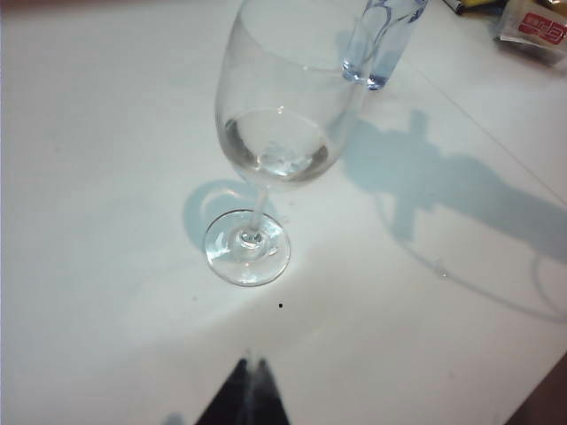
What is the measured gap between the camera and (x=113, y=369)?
0.267 meters

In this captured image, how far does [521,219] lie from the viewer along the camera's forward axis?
1.451 ft

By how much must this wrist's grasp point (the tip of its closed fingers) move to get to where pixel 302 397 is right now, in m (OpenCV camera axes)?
(0.017, 0.092, 0.190)

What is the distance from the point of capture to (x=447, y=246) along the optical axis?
0.396 m

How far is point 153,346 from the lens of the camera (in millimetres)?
281

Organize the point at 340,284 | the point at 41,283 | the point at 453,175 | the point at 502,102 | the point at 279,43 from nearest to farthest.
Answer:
the point at 279,43 → the point at 41,283 → the point at 340,284 → the point at 453,175 → the point at 502,102

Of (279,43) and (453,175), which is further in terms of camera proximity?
(453,175)

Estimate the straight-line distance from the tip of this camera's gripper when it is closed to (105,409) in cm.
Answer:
20.9

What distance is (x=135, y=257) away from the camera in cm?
31.5

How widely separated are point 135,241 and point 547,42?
687mm

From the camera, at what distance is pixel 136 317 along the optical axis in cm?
28.9

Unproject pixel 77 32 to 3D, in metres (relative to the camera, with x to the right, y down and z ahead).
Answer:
(-0.237, -0.201, 0.448)

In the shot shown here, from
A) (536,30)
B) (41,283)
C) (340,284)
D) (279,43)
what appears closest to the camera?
(279,43)

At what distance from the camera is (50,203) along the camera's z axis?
0.325 meters

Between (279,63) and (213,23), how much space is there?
0.406 meters

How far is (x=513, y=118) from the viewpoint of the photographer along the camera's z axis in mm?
554

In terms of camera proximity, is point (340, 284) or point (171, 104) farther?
point (171, 104)

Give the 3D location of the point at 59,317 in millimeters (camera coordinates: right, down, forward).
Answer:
(-159, 71, 278)

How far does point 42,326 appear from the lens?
27.2cm

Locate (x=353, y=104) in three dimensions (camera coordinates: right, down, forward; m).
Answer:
(0.031, -0.054, 0.199)

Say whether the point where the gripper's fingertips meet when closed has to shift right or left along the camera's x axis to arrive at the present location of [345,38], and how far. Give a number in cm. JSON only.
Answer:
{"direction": "right", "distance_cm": 3.7}

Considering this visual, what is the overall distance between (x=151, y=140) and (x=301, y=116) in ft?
0.799

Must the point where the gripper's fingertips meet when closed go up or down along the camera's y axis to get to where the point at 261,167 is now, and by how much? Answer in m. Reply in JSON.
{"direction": "up", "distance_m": 0.062}

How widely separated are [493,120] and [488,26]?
274mm

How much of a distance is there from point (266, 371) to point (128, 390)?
91mm

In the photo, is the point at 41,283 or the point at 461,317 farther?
the point at 461,317

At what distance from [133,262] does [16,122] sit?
0.586 ft
